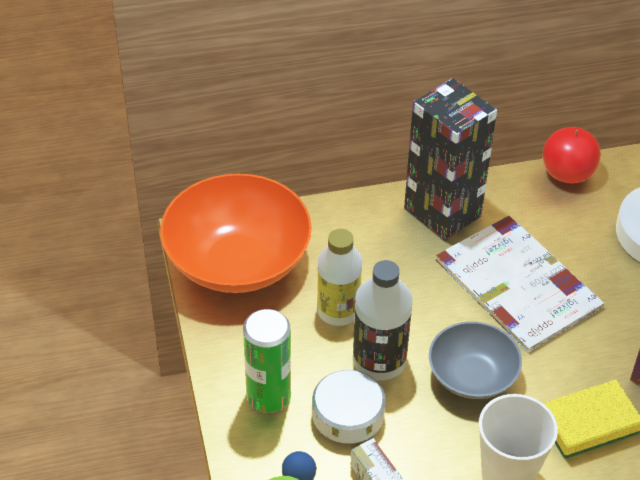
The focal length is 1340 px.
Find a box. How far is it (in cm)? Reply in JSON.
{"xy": [449, 158], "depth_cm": 164.7}
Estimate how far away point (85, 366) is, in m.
2.514
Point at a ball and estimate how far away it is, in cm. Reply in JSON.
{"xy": [299, 466], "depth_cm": 147.7}
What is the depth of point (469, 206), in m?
1.742
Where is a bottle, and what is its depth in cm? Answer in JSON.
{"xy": [382, 323], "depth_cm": 152.1}
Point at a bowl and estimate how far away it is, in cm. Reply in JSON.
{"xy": [475, 359], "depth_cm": 162.0}
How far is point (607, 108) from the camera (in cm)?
223.4
